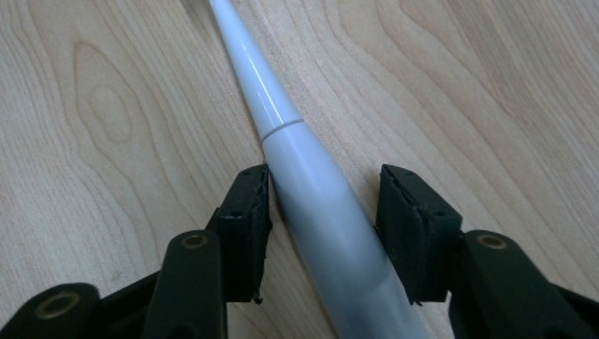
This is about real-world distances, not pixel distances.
What's the as-the-crow-flies distance from the point at (41, 34) to the point at (55, 130)? Tell me briefly.
The distance is about 1.6 inches.

What's the as-the-crow-flies distance from the point at (531, 276) to the point at (88, 105)? Tell me briefly.
The distance is about 5.7 inches.

What's the as-the-crow-flies distance from the point at (222, 75) to the point at (544, 68)? Tell me briefly.
The distance is about 4.9 inches.

How far does the point at (505, 19) lie from the point of view of this shot? Tell me briefly.
It's roughly 4.7 inches from the lens.

